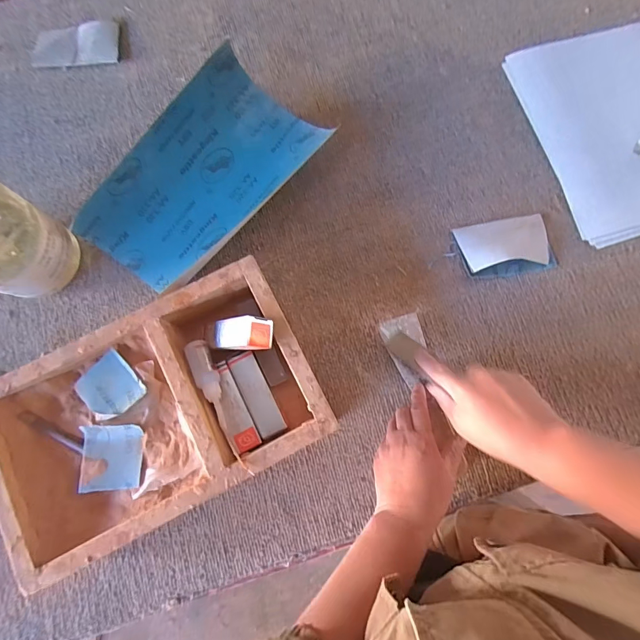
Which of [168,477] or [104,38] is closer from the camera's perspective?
[168,477]

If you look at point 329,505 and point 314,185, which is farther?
point 314,185

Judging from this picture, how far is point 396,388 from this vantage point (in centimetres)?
43.3

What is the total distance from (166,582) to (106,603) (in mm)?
64

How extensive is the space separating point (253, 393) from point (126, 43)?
0.517 metres

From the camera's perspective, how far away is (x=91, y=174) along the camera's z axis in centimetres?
49.2

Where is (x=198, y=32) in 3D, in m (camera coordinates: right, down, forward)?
(-0.170, -0.402, 0.527)

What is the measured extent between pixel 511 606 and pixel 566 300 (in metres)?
0.360

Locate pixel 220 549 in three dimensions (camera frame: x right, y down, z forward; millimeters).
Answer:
(-106, 244, 400)

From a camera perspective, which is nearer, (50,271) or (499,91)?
(50,271)

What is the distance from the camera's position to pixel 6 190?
36.5 centimetres

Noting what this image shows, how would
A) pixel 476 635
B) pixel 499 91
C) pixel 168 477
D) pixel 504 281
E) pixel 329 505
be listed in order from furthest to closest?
pixel 499 91, pixel 504 281, pixel 329 505, pixel 168 477, pixel 476 635

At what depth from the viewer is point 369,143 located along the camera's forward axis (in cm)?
49.2

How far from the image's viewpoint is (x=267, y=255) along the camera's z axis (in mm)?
465

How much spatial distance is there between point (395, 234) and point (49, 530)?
471 millimetres

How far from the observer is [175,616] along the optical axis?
103.5 centimetres

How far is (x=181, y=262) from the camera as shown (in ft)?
1.505

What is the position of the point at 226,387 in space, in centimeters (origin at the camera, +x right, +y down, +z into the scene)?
(-9.6, 6.9, 38.8)

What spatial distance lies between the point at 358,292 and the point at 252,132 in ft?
0.798

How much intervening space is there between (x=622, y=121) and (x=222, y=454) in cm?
63.8

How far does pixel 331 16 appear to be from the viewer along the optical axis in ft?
1.736

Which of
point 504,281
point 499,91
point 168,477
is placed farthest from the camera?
point 499,91

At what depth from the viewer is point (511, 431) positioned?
0.314 meters
